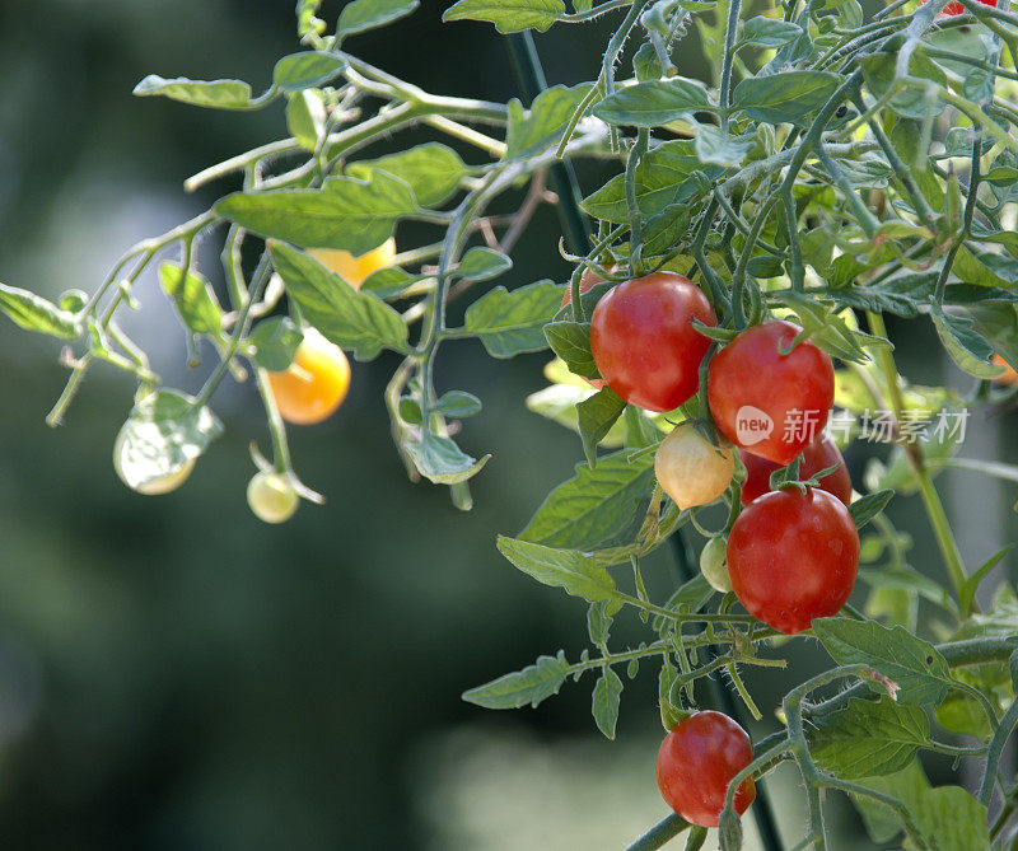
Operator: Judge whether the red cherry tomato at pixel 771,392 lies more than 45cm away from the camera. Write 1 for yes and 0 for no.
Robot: 0
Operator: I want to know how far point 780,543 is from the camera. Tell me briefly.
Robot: I'd estimate 38.8cm.
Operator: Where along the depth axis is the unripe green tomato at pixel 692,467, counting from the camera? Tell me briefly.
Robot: 36.1cm from the camera.
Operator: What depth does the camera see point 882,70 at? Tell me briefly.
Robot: Depth: 34.4cm.
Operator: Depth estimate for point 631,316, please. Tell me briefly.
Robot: Looks like 35.8cm.
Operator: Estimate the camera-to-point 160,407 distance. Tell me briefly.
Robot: About 51.5cm.
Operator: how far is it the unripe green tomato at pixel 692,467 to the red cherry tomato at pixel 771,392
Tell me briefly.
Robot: Approximately 2.4cm.
